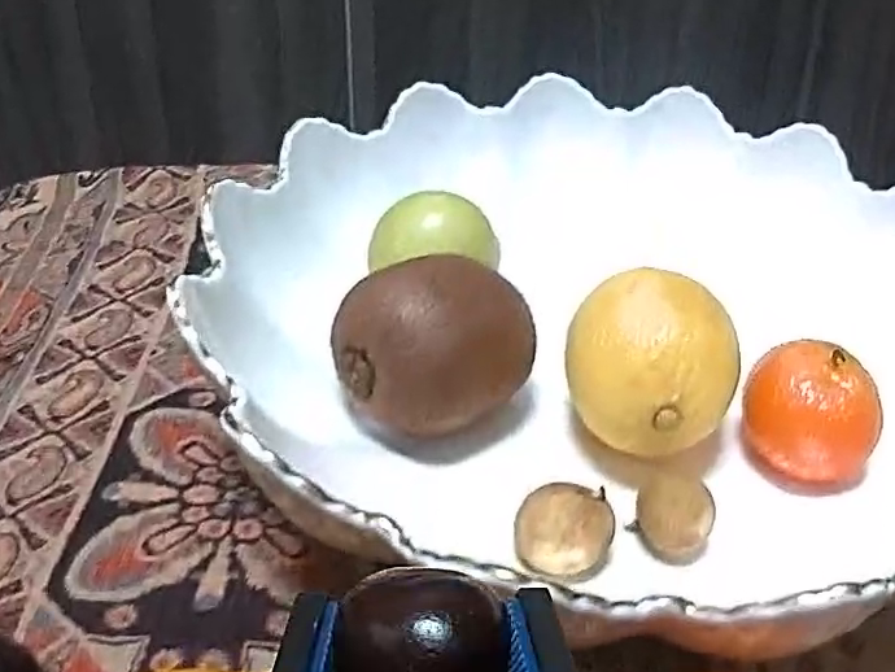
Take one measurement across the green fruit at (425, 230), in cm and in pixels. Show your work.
Physical span ≈ 4.2 cm
Opposite edges: (373, 232), (492, 228)
Apparent span = sqrt((492 - 373)^2 + (232 - 228)^2) = 119 px
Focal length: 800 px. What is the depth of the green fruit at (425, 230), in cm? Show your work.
Depth = focal length * physical span / apparent span = 800 * 4.2 / 119 = 28.2 cm
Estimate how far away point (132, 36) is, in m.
0.66
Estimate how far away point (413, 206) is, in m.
0.28
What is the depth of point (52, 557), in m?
0.22
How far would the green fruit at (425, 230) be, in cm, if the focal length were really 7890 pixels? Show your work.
Depth = focal length * physical span / apparent span = 7890 * 4.2 / 119 = 278.5 cm
